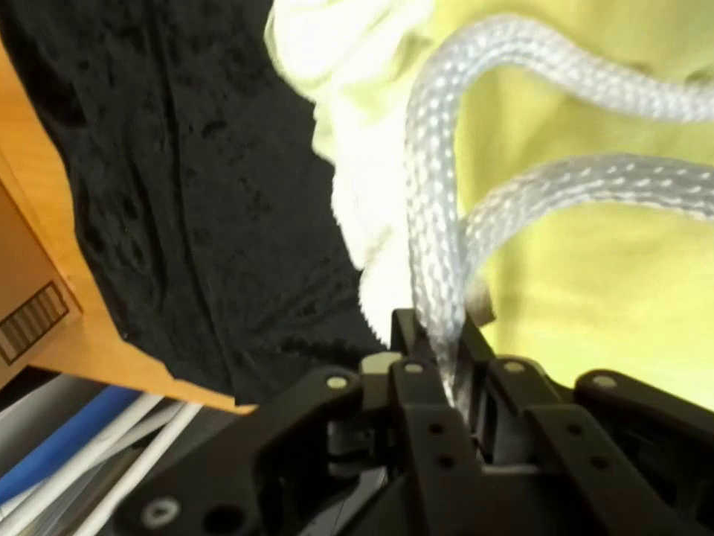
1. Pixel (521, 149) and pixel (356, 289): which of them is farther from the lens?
Pixel (356, 289).
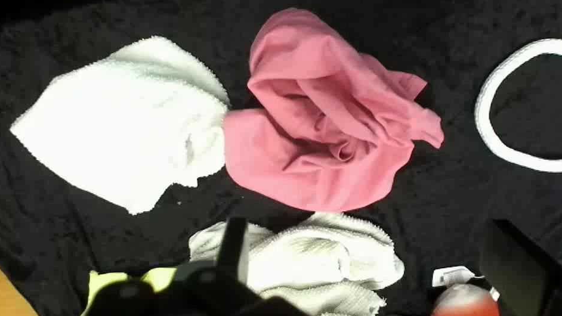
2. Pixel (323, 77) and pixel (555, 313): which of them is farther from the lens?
Pixel (323, 77).
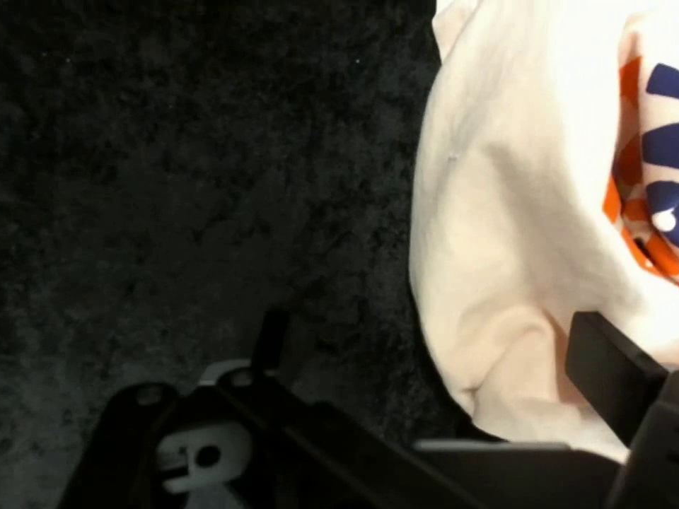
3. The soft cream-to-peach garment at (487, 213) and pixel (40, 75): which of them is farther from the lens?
Pixel (40, 75).
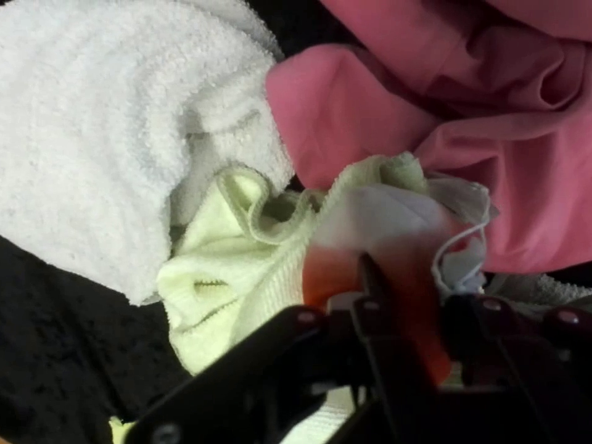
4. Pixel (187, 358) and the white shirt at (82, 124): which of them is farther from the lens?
Pixel (187, 358).
